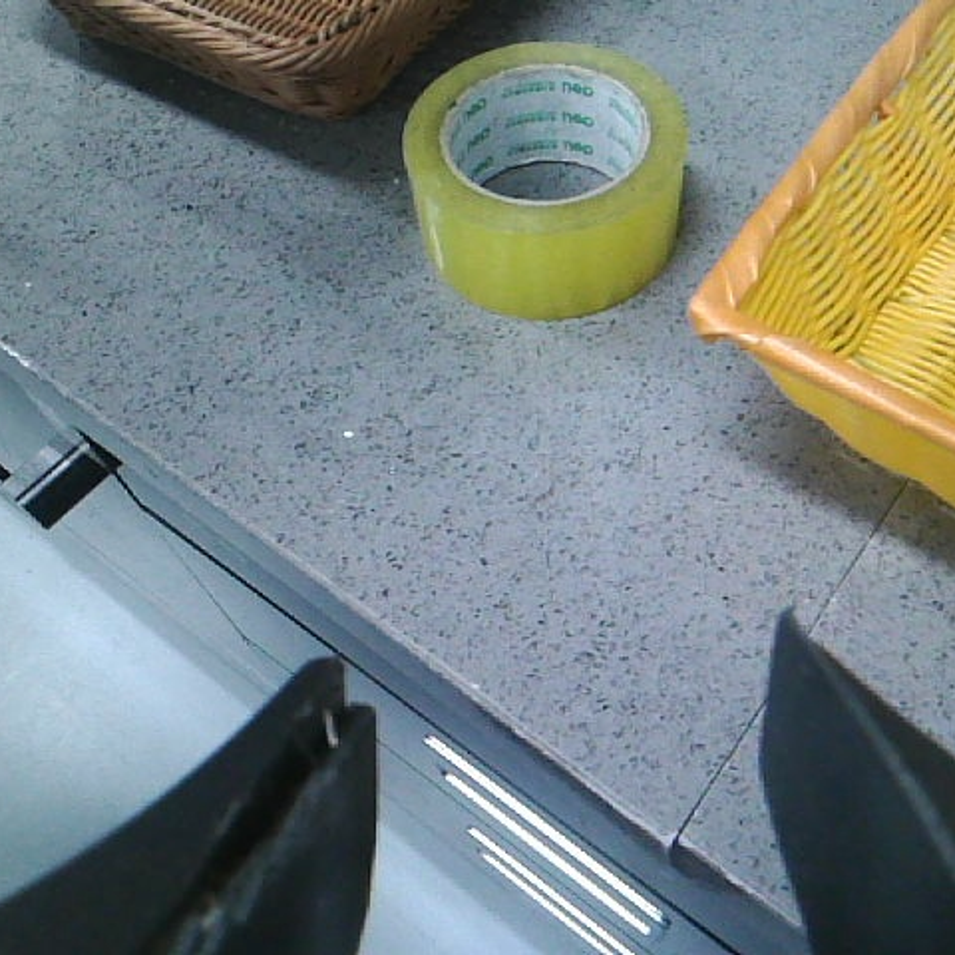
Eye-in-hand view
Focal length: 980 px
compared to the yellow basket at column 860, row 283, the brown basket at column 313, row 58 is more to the left in this shot.
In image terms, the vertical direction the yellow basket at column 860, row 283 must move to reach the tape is up.
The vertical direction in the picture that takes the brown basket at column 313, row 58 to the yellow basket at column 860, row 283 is down.
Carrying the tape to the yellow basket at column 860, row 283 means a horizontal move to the right in the frame.
